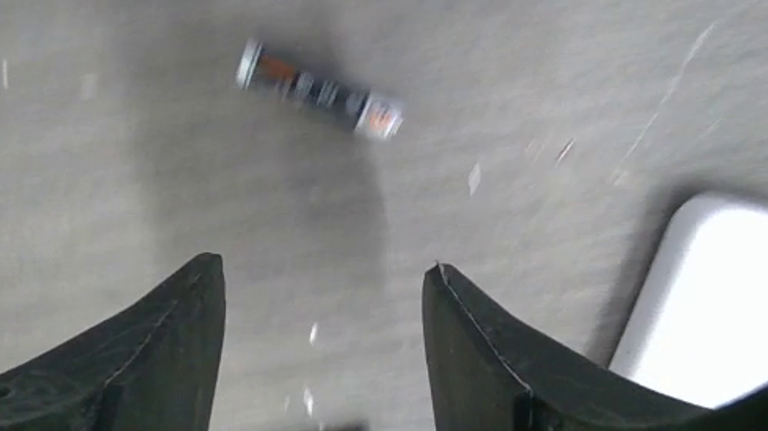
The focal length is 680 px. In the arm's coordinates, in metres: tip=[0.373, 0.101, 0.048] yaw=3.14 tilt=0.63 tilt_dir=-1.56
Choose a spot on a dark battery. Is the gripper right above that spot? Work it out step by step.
Dark battery: at (367, 112)
Spot straight below the gripper: (326, 230)
Error right in the image ≈ 0.011 m
Error up in the image ≈ 0.033 m
Image right, in the arm's axes = (cos(yaw), sin(yaw)) = (cos(3.14), sin(3.14)) = (-1.000, 0.002)
Image up, in the arm's axes = (-sin(yaw), cos(yaw)) = (-0.002, -1.000)
Move = error right * image right + error up * image up = 0.011 * (-1.000, 0.002) + 0.033 * (-0.002, -1.000) = (-0.011, -0.033) m
Target = tip + move = (0.373, 0.101) + (-0.011, -0.033) = (0.362, 0.068) m
Length of the move = sqrt((-0.011)^2 + (-0.033)^2) = 0.035 m
Lined up (within 0.02 m)? 0.035 >= 0.02, so no
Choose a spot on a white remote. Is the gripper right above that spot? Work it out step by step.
White remote: at (764, 278)
Spot straight below the gripper: (326, 230)
Error right in the image ≈ 0.112 m
Error up in the image ≈ -0.007 m
Image right, in the arm's axes = (cos(yaw), sin(yaw)) = (cos(3.14), sin(3.14)) = (-1.000, 0.002)
Image up, in the arm's axes = (-sin(yaw), cos(yaw)) = (-0.002, -1.000)
Move = error right * image right + error up * image up = 0.112 * (-1.000, 0.002) + (-0.007) * (-0.002, -1.000) = (-0.112, 0.007) m
Target = tip + move = (0.373, 0.101) + (-0.112, 0.007) = (0.261, 0.108) m
Length of the move = sqrt((-0.112)^2 + 0.007^2) = 0.112 m
Lined up (within 0.02 m)? 0.112 >= 0.02, so no
